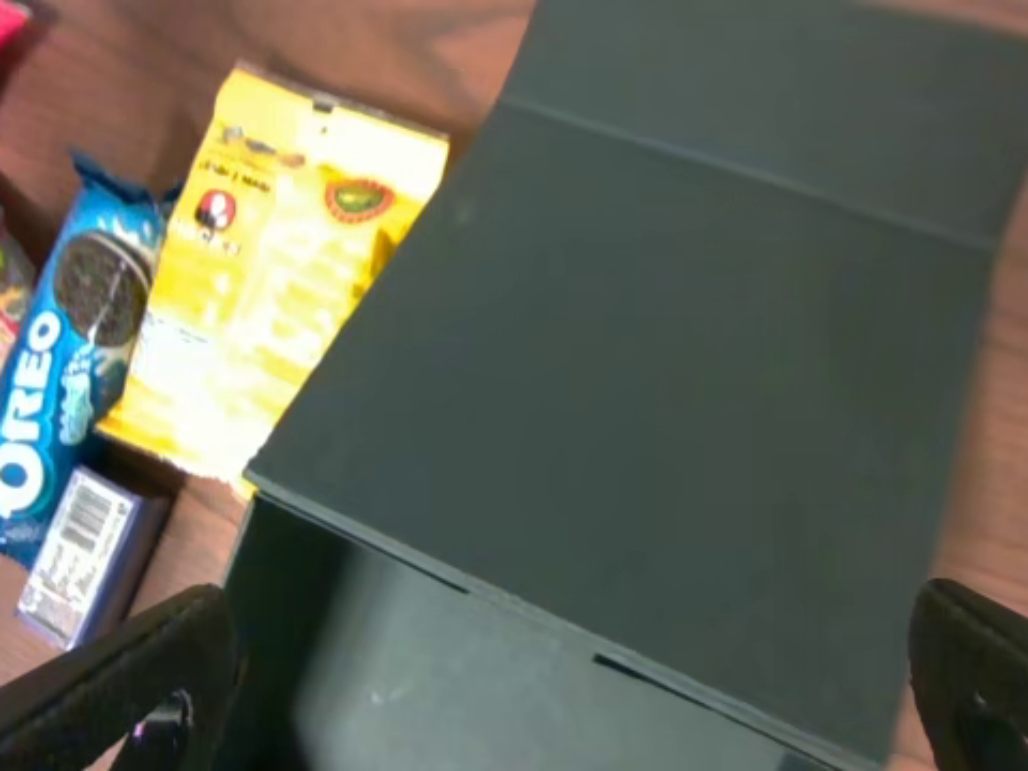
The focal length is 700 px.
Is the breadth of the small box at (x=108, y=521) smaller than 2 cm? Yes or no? No.
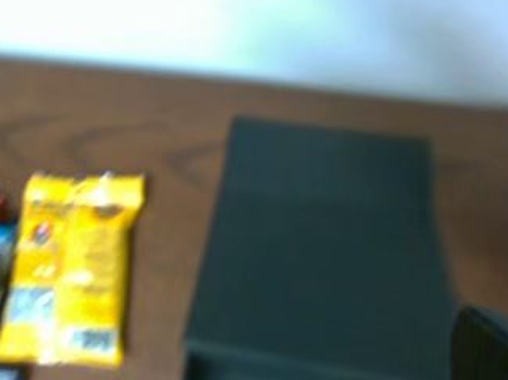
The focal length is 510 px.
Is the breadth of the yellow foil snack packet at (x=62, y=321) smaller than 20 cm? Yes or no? Yes.
